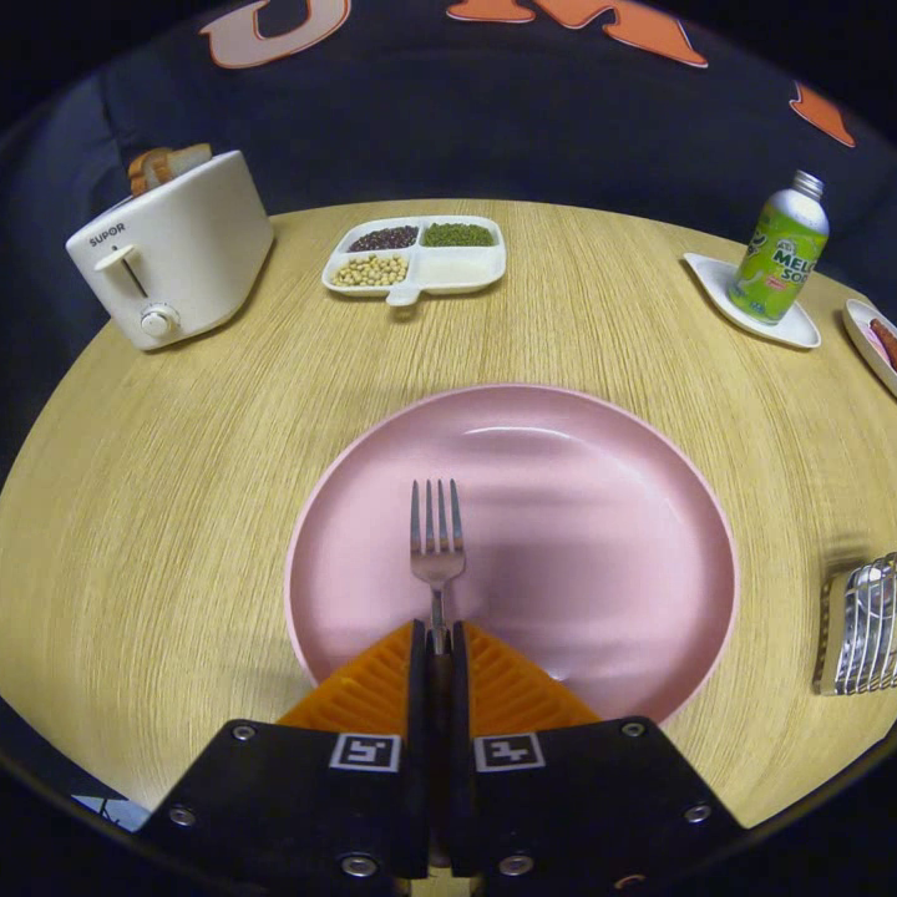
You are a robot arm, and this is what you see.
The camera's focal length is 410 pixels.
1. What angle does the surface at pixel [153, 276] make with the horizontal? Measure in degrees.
about 89 degrees
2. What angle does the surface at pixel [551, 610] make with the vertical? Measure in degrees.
about 89 degrees
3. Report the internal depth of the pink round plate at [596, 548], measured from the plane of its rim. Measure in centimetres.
about 2.3 centimeters
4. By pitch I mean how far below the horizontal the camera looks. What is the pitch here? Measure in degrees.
about 60 degrees
